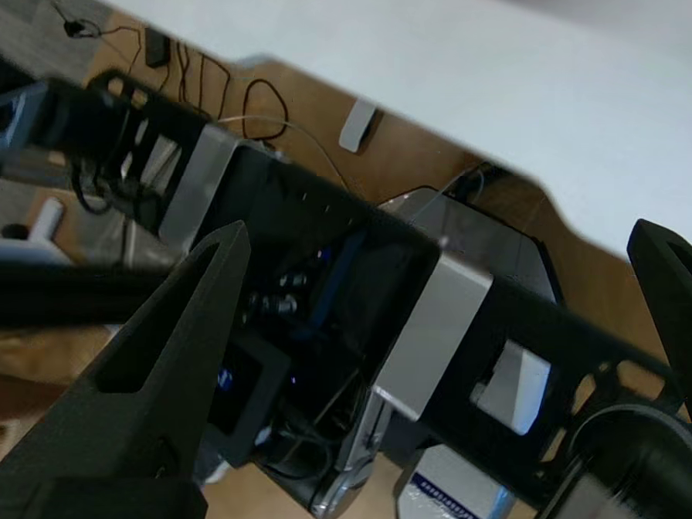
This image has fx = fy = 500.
The distance from the camera to the surface at (534,70) is 16.7 inches.
When the surface at (489,1) and the wooden floor at (391,157) are compared by distance to the camera, the closer is the surface at (489,1).
The depth at the surface at (629,170) is 14.9 inches.
The surface at (395,337) and the surface at (110,94) differ in depth, and the closer of them is the surface at (395,337).
